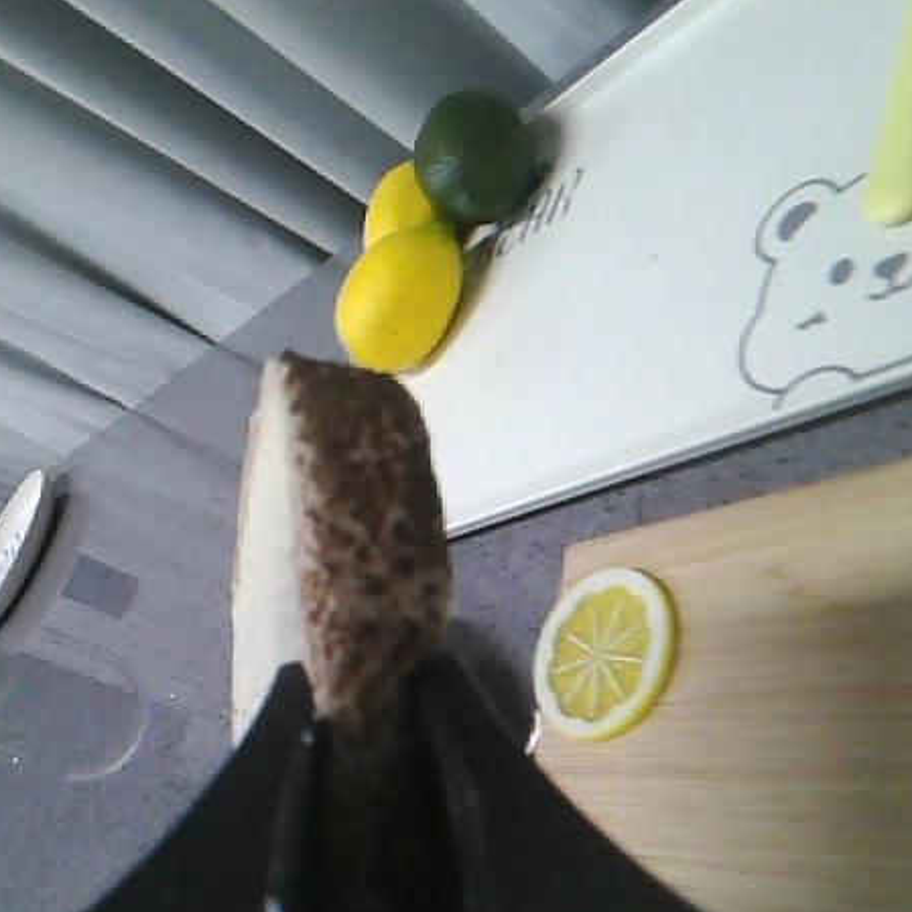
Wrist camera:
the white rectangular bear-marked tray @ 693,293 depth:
40.5 centimeters
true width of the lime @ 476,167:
6.3 centimeters
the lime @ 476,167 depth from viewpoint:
53.2 centimeters
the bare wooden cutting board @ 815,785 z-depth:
25.4 centimeters
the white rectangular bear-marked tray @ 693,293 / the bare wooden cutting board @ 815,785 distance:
21.2 centimeters
